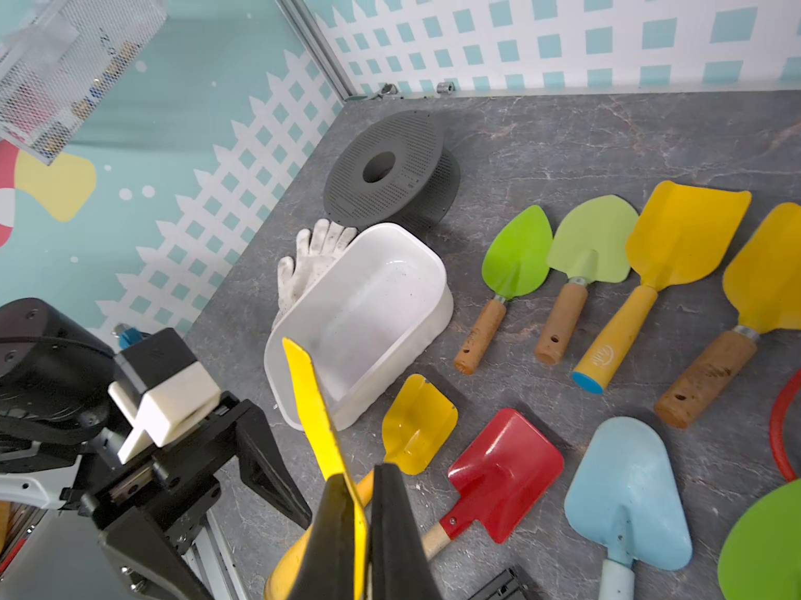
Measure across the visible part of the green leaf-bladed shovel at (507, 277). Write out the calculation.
True size ≈ 18.8 cm
Edge pixels: (454, 362), (546, 217)
Apparent size = sqrt((546 - 454)^2 + (362 - 217)^2) = 172 px
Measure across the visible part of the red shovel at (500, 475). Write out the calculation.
True size ≈ 13.3 cm
Edge pixels: (438, 552), (538, 430)
Apparent size = sqrt((538 - 438)^2 + (552 - 430)^2) = 158 px
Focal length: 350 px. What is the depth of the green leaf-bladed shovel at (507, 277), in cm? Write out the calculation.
Depth = focal length * true size / apparent size = 350 * 18.8 / 172 = 38.3 cm
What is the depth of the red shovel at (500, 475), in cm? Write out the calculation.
Depth = focal length * true size / apparent size = 350 * 13.3 / 158 = 29.5 cm
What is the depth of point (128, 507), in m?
0.20
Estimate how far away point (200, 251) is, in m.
0.75
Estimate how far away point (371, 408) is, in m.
0.42
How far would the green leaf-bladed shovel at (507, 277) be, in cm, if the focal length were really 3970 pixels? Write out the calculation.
Depth = focal length * true size / apparent size = 3970 * 18.8 / 172 = 433.9 cm
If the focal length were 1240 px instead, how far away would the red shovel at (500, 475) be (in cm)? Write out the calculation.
Depth = focal length * true size / apparent size = 1240 * 13.3 / 158 = 104.4 cm
